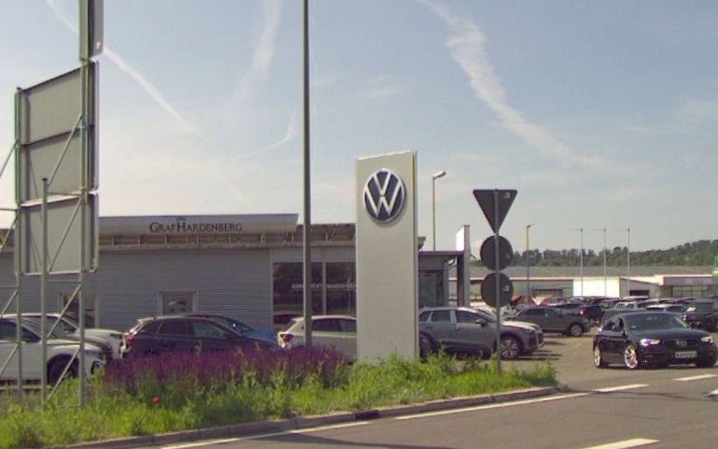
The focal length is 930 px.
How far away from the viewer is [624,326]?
75.9 feet

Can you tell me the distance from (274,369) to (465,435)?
12.9 ft

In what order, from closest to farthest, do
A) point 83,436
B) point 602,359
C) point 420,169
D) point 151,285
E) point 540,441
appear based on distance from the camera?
point 83,436 < point 540,441 < point 420,169 < point 602,359 < point 151,285

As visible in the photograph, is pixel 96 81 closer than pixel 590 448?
No

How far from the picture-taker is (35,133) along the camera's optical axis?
39.6ft

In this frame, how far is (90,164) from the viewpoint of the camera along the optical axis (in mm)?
10949

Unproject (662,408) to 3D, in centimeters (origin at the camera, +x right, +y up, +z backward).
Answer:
(410, -243, -1308)

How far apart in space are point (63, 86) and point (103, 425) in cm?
437

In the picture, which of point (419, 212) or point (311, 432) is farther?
point (419, 212)

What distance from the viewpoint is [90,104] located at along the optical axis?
11027mm

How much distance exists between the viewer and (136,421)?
9651 mm

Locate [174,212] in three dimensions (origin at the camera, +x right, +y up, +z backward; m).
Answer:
(-5.97, 0.38, -29.43)

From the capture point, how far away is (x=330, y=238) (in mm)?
29699

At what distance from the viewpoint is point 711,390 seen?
50.3ft

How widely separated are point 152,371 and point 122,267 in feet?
58.9

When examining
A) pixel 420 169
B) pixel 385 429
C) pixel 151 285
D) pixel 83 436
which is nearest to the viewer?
pixel 83 436

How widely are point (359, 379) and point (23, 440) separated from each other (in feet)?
23.7

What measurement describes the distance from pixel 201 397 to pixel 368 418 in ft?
7.03

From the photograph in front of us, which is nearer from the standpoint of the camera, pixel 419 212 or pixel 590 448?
pixel 590 448

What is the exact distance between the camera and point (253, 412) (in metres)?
11.0

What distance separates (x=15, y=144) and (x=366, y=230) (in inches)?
269

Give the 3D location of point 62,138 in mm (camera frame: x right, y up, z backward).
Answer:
(-3775, 1053, -11504)

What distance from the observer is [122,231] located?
29.0 meters
